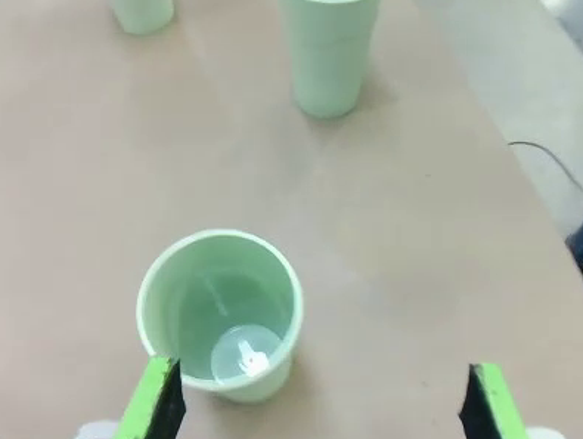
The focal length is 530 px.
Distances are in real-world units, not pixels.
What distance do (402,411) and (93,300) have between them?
282mm

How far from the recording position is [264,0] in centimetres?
60.7

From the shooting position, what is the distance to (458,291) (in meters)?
0.447

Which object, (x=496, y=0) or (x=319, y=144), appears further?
(x=496, y=0)

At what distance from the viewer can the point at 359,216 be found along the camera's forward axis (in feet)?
1.574

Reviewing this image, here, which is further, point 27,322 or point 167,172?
point 167,172

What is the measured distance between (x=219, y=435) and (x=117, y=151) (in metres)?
0.294

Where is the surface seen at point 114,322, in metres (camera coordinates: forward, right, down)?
(0.442, -0.155, 0.090)

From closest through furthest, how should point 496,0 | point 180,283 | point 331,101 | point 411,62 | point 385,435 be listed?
point 180,283 → point 385,435 → point 331,101 → point 411,62 → point 496,0

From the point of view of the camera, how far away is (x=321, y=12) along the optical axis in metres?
0.387

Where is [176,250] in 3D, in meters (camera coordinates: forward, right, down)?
(0.292, -0.064, 0.017)

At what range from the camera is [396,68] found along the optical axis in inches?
21.92

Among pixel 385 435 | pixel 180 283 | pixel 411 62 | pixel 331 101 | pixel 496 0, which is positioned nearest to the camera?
pixel 180 283

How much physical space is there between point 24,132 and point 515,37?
183.2 centimetres

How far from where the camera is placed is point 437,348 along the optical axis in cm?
42.6

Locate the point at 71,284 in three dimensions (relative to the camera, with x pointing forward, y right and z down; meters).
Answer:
(0.457, -0.201, 0.060)

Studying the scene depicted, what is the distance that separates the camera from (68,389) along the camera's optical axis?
416 mm

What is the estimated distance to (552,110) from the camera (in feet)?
5.473

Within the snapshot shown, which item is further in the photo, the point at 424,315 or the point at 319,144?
the point at 319,144

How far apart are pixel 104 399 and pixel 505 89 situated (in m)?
1.689

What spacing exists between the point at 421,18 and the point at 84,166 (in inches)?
16.48

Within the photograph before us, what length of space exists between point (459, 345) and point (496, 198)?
150mm

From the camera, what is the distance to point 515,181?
49.5cm
